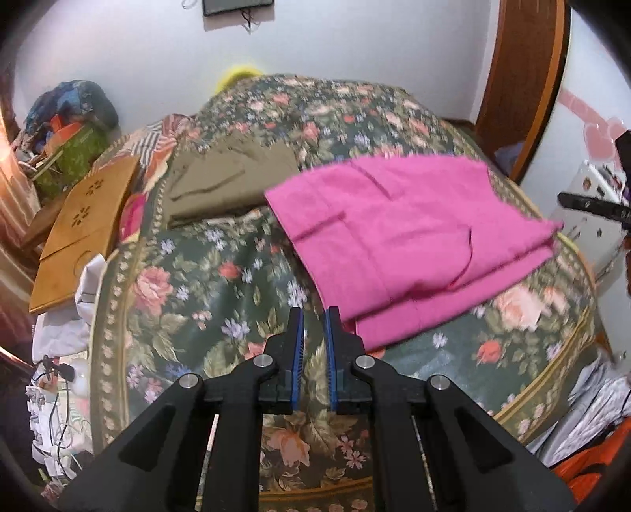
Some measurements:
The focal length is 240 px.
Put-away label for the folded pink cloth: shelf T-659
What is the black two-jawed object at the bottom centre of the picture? A robot gripper
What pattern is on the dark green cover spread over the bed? It has a pattern of flowers and leaves.
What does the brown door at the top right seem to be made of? Wood
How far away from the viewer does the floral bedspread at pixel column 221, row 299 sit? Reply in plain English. The floral bedspread at pixel column 221, row 299 sits about 22.5 centimeters away.
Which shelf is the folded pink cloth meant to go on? Shelf T-659
